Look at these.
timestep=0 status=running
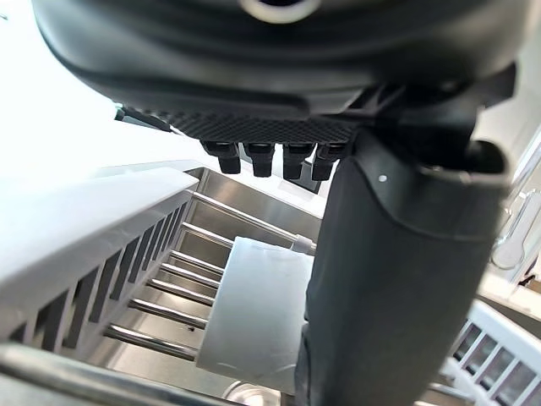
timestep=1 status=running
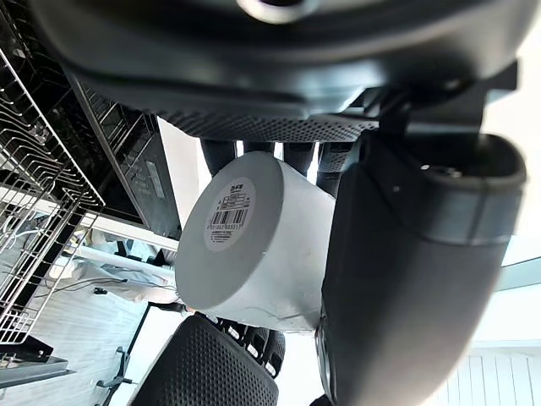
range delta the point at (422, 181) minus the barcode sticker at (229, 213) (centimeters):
-5.8
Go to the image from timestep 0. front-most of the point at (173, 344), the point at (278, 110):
point at (278, 110)
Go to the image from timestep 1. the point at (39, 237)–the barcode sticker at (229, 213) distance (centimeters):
66.3
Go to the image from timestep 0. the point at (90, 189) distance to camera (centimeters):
10.4
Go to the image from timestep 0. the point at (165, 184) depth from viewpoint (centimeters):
15.1
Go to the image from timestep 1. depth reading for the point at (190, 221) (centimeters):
12.1
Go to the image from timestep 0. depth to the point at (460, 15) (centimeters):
3.6
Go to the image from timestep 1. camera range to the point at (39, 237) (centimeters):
53.2
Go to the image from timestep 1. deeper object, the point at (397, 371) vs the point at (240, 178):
point at (240, 178)
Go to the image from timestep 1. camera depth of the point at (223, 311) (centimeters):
8.6
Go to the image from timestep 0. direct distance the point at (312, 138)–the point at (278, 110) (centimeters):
2.7
